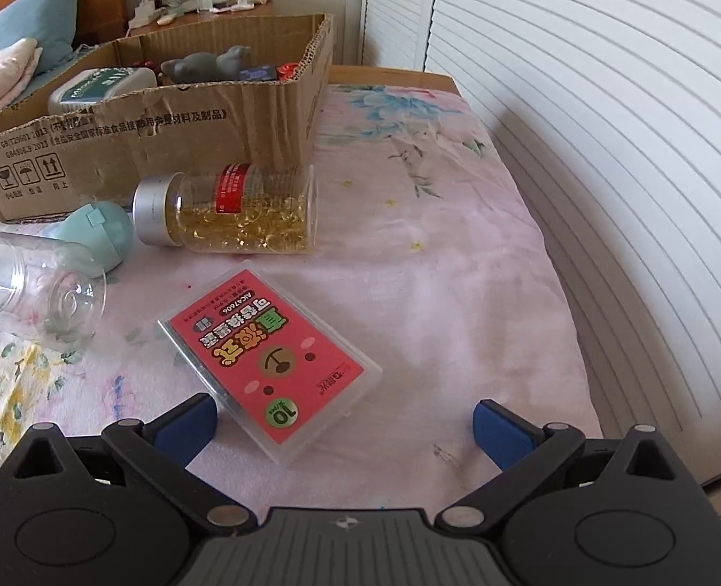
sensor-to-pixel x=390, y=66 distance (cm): 99.9
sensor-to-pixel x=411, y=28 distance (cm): 78.7
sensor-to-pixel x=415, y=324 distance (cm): 17.7
